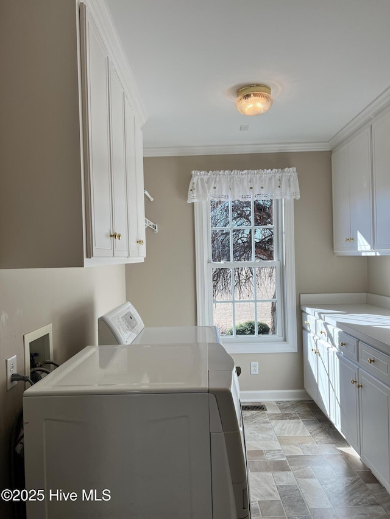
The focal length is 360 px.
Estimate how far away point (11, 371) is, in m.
1.222
